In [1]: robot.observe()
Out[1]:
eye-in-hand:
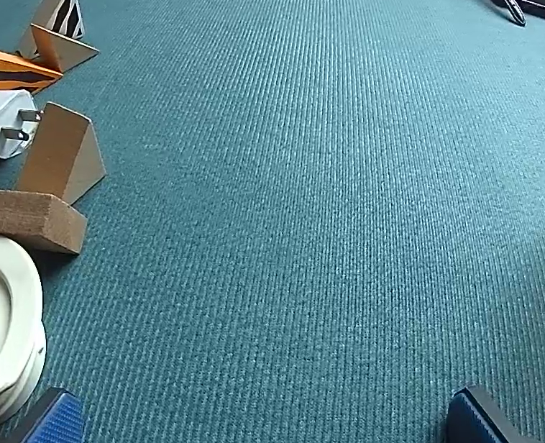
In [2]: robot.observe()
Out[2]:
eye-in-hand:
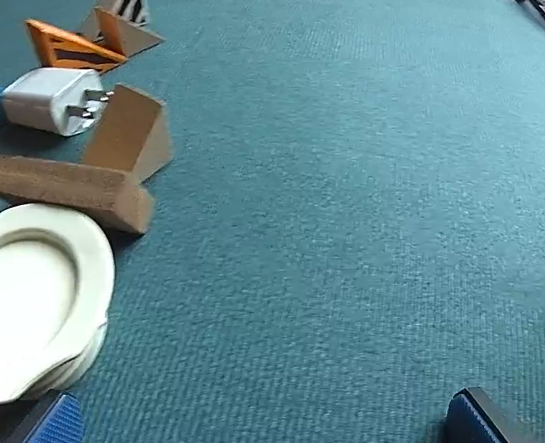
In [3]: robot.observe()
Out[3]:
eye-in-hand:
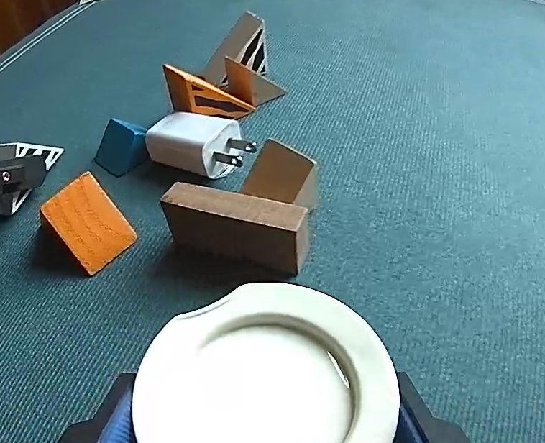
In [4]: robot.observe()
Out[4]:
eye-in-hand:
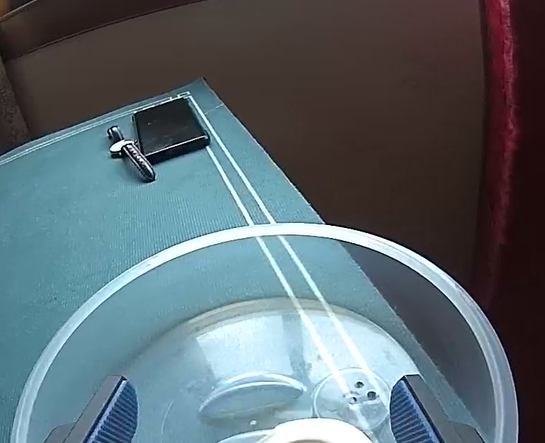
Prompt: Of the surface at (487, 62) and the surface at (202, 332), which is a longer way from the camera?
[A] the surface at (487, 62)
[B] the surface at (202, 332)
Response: [A] the surface at (487, 62)

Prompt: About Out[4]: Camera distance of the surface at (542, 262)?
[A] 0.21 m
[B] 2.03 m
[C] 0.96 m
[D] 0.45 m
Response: [D] 0.45 m

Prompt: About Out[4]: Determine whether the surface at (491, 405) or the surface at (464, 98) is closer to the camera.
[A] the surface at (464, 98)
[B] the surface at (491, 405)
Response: [B] the surface at (491, 405)

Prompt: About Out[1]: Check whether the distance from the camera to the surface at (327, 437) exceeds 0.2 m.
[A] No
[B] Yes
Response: [A] No

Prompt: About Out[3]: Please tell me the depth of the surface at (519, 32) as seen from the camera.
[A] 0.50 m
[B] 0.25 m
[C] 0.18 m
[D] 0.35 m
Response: [D] 0.35 m

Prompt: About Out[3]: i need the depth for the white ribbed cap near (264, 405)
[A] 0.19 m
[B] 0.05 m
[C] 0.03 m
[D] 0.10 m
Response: [D] 0.10 m

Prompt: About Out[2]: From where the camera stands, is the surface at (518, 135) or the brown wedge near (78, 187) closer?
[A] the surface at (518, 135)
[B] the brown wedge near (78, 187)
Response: [B] the brown wedge near (78, 187)

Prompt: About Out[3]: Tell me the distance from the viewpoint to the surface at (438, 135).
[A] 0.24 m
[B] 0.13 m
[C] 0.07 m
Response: [A] 0.24 m

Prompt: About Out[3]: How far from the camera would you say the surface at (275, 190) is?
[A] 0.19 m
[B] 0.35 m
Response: [A] 0.19 m

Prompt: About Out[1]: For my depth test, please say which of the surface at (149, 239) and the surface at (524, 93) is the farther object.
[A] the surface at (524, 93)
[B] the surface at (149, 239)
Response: [A] the surface at (524, 93)

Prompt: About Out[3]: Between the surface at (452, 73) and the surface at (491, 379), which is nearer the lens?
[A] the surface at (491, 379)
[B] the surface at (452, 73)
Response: [A] the surface at (491, 379)

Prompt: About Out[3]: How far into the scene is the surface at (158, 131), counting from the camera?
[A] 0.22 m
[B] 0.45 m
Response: [A] 0.22 m

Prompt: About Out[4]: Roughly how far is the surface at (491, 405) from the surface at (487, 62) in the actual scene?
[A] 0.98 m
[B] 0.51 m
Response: [B] 0.51 m

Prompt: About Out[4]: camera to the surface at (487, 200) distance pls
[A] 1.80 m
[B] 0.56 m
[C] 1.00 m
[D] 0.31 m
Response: [B] 0.56 m

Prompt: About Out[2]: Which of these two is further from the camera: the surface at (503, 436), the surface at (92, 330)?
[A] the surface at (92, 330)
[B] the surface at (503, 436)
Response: [A] the surface at (92, 330)

